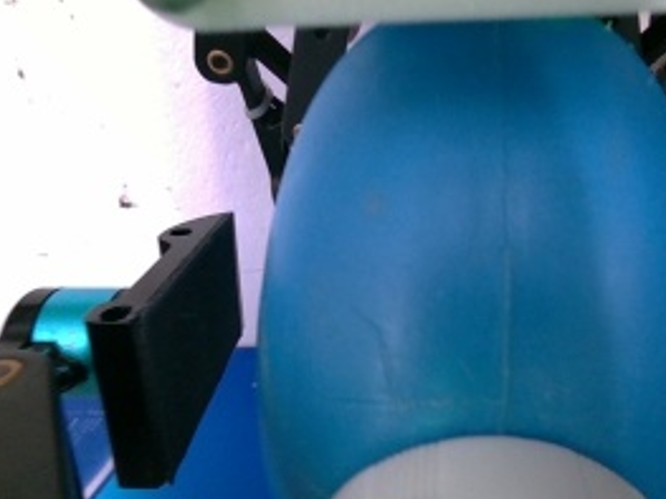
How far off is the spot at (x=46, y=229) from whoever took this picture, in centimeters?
30.3 centimeters.
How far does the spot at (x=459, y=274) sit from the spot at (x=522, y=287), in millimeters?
7 millimeters.
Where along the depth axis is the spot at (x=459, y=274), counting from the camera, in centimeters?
5.9 centimeters.
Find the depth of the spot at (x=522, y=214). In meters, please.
0.059 meters.
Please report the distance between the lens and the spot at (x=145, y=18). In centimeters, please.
25.7 centimeters.
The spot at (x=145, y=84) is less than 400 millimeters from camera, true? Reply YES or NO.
YES.
